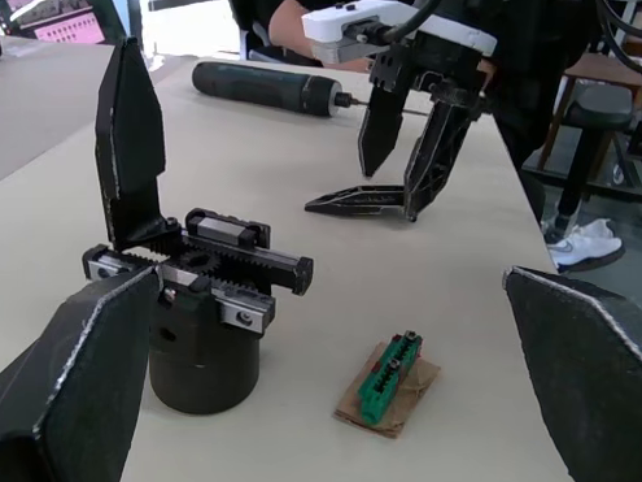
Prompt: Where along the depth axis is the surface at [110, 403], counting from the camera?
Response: Around 0.074 m

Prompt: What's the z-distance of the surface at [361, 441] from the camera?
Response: Around 0.202 m

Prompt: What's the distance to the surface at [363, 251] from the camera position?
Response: Around 0.322 m

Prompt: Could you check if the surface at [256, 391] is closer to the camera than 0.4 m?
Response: Yes

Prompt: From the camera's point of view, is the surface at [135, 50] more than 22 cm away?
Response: No

